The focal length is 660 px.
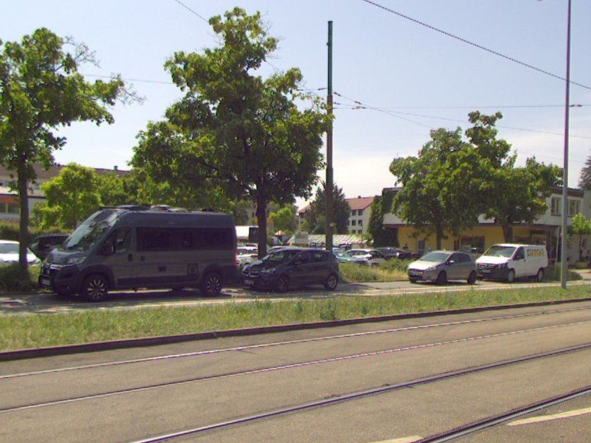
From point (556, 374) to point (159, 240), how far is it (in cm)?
1335

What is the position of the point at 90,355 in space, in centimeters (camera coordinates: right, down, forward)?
(-266, 167, 836)

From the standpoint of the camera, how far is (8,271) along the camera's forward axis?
1880 cm

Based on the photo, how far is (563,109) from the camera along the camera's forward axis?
925 inches

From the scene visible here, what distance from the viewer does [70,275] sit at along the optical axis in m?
17.2

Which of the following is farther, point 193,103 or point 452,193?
point 452,193

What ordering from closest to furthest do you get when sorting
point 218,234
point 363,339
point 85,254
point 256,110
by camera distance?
point 363,339 < point 85,254 < point 218,234 < point 256,110

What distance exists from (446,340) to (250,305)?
395 centimetres

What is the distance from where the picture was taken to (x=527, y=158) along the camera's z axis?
43413 mm

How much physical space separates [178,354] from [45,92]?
11.4 m

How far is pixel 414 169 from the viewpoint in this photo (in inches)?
1801

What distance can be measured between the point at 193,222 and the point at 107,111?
402 centimetres

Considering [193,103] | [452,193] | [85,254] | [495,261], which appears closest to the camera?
[85,254]

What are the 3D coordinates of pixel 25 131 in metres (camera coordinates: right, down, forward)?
(-7.58, -2.43, 18.22)

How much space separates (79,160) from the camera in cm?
4637

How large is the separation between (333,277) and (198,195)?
29528 mm

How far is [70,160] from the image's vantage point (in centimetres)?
4651

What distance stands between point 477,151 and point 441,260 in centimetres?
1252

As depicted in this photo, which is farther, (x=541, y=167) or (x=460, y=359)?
(x=541, y=167)

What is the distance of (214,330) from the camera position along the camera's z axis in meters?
10.5

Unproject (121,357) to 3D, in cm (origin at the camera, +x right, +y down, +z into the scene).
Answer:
(-222, 166, 822)

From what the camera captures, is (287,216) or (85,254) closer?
(85,254)

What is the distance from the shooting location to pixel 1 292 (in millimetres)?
17350
